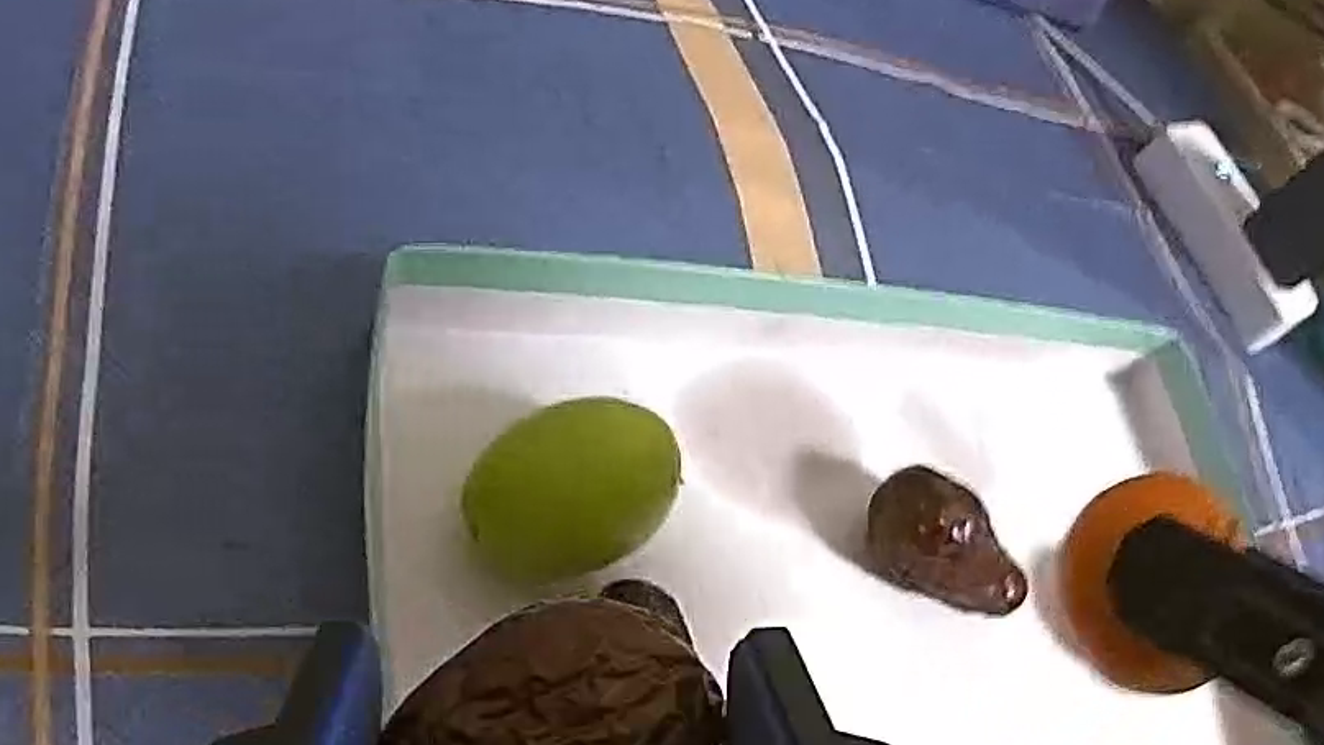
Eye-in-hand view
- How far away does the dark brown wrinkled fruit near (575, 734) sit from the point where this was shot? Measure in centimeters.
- Roughly 10.9 centimeters from the viewpoint.
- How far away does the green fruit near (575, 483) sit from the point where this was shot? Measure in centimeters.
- Roughly 21.5 centimeters from the viewpoint.
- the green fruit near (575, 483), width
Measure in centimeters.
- Somewhere near 5.1 centimeters.
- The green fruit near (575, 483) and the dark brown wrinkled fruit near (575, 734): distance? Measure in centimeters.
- 10.8 centimeters or so.
